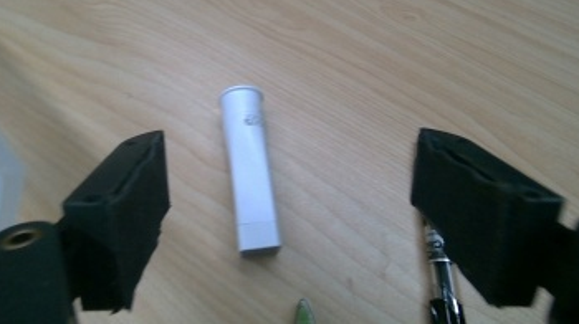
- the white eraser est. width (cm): 1.8
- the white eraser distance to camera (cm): 19.8
